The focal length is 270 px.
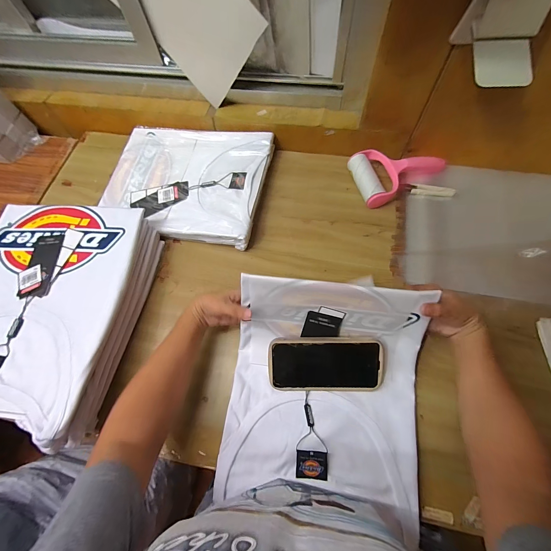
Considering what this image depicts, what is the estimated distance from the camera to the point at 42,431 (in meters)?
0.316

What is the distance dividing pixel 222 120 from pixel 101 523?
65.3 cm

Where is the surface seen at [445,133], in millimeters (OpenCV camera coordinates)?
(325, -270, 518)

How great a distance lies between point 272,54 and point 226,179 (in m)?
0.237

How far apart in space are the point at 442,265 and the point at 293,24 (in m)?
0.481

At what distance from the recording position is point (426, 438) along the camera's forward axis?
14.85 inches

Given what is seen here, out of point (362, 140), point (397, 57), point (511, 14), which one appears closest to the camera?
point (511, 14)

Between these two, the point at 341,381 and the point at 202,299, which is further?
the point at 341,381

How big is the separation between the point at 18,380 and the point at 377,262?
0.557 m

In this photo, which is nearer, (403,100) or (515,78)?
(515,78)

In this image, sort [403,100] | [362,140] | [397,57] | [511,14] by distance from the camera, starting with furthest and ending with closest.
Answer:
[362,140]
[403,100]
[397,57]
[511,14]

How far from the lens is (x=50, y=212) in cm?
48.3

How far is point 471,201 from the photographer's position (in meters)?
0.535

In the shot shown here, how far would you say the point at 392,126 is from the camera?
523 millimetres

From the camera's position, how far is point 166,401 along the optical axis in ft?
1.125

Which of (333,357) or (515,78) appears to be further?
(333,357)

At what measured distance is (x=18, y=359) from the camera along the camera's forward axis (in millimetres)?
367

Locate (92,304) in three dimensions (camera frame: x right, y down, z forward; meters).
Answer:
(-0.273, 0.043, 0.405)

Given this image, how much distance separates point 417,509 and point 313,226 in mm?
444

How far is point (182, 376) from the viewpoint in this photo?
0.371 metres

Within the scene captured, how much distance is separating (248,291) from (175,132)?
46.3cm

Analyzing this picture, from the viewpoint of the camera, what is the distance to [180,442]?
0.399 meters

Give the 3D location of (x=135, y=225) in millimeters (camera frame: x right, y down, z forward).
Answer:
(-239, -85, 464)
